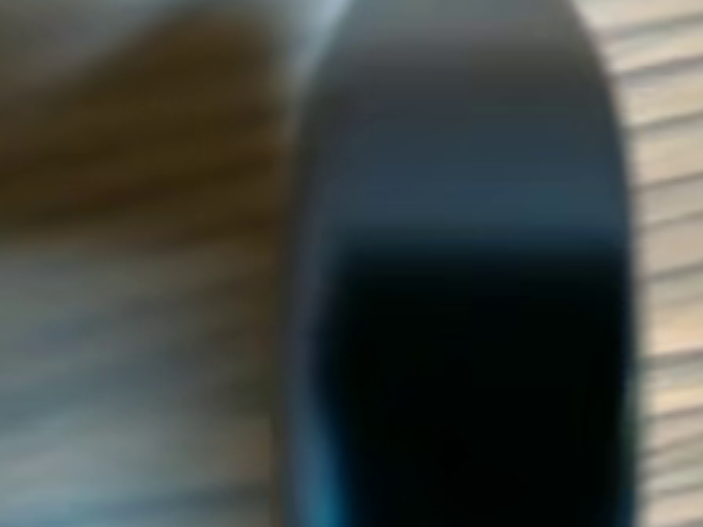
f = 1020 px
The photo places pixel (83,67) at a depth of five inches.
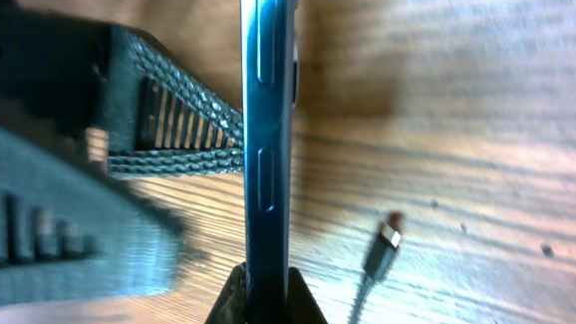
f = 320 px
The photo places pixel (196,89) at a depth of five inches.
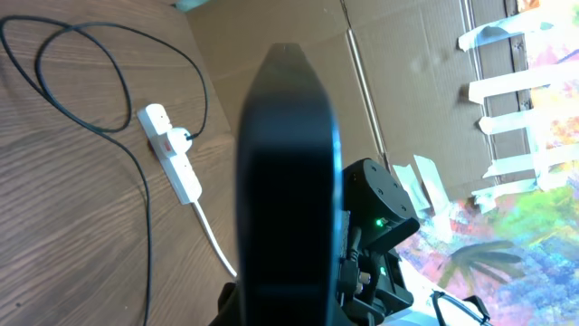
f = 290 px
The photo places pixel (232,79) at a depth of thirty-six inches.
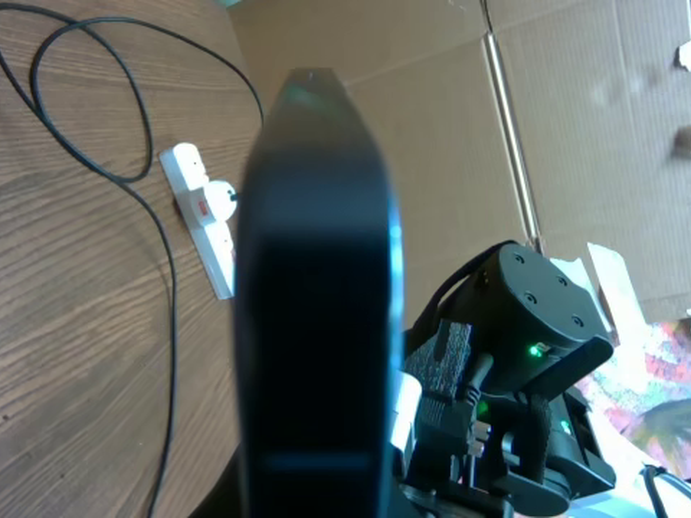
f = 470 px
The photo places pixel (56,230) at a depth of sixteen inches.
